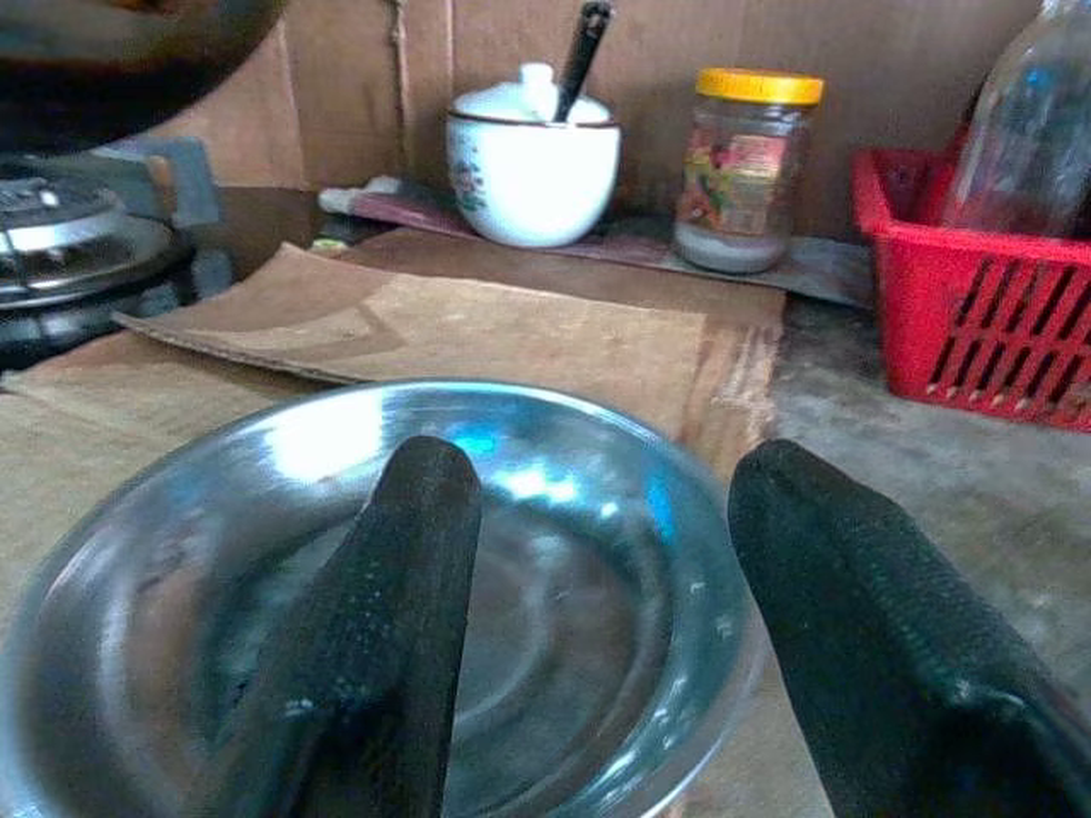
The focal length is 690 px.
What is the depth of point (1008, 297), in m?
0.272
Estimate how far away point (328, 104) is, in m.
0.593
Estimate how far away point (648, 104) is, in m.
0.501
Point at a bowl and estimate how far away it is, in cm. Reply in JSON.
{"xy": [532, 183], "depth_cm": 43.9}
